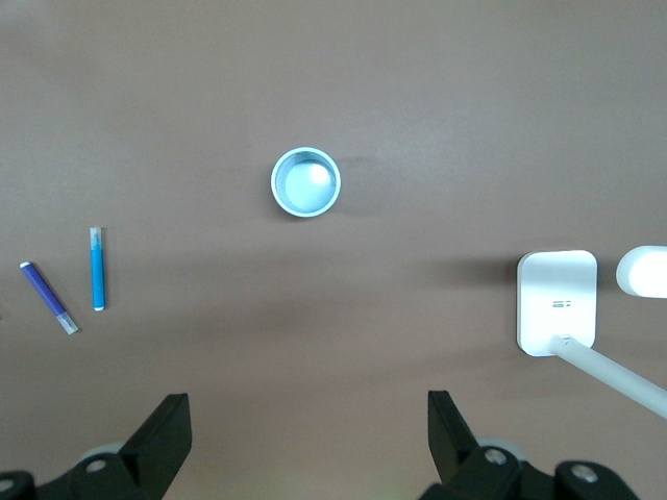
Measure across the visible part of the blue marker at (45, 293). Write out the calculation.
Real span ≈ 13.1 cm
Endpoints: (24, 262), (73, 333)
Span in pixels = √((73 − 24)² + (333 − 262)²) = 86 px
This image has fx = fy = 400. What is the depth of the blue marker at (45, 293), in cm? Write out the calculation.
Distance from the camera = focal length × real span / span in pixels = 400 × 13.1 / 86 = 60.9 cm
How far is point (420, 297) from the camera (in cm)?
64.3
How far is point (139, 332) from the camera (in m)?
0.65
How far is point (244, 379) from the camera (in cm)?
66.1
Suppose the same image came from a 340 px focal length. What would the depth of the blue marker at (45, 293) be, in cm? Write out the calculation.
Distance from the camera = focal length × real span / span in pixels = 340 × 13.1 / 86 = 51.8 cm
